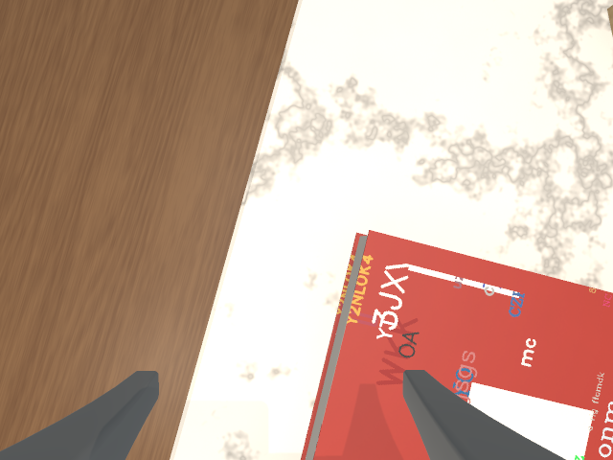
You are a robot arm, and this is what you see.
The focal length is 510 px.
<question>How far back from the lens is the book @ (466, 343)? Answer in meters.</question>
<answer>Maybe 0.216 meters.</answer>
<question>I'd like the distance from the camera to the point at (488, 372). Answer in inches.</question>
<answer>Estimated at 8.5 inches.</answer>
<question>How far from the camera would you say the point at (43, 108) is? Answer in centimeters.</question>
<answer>That's 105.3 centimeters.</answer>
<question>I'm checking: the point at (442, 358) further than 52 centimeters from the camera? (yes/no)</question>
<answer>no</answer>
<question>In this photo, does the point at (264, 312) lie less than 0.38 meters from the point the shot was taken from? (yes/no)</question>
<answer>yes</answer>
